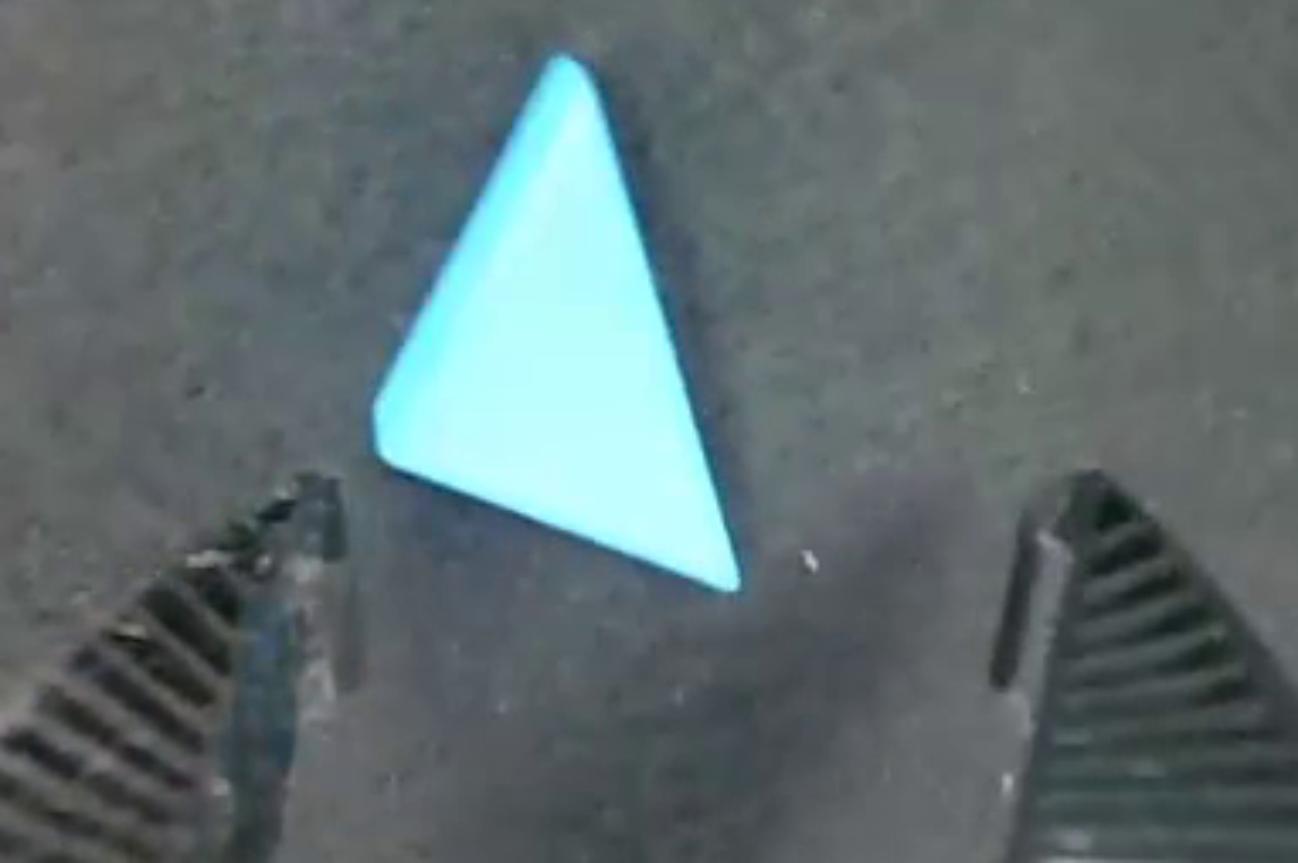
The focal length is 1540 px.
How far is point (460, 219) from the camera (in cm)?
12.8
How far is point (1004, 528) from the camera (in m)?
0.147
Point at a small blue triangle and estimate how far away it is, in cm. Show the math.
Pixel: (535, 399)
Edges: (375, 403), (665, 318)
Apparent size = √((665 − 375)² + (403 − 318)²) = 302 px
Real size ≈ 2.6 cm
Distance from the camera = focal length × real size ÷ apparent size = 1540 × 2.6 ÷ 302 = 13.3 cm
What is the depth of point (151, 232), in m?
0.127
